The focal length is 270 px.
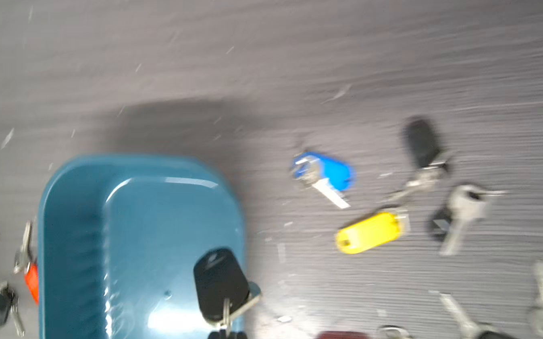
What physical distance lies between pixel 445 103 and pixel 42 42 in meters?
0.39

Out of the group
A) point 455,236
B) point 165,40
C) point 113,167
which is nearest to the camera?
point 113,167

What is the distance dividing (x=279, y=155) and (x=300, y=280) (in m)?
0.10

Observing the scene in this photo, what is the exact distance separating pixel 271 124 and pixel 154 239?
15.0 centimetres

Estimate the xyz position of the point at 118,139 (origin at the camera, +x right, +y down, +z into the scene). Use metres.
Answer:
(-0.155, -0.028, 0.258)

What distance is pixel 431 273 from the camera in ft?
0.76

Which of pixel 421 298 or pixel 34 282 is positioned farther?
pixel 34 282

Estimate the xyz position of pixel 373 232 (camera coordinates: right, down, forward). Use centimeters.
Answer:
(8.0, 4.8, 22.8)

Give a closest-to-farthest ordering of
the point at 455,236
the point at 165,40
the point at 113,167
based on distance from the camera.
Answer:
the point at 113,167 → the point at 455,236 → the point at 165,40

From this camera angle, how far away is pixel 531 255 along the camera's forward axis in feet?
0.75

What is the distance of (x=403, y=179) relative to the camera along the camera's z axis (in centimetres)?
23.5

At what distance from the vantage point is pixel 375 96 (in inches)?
9.36

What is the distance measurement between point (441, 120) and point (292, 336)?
20.9cm

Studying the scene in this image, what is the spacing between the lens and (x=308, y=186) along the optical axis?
24.0 centimetres

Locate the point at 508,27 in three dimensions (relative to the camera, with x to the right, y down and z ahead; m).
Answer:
(0.171, -0.096, 0.231)

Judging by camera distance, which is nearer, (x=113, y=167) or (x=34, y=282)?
(x=113, y=167)

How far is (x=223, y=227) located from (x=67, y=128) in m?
0.19

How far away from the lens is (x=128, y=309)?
0.820 ft

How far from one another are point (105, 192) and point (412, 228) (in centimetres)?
27.3

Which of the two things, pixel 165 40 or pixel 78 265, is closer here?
pixel 78 265

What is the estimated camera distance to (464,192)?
0.23m

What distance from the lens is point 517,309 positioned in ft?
0.75

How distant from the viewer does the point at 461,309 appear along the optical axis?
23.0cm
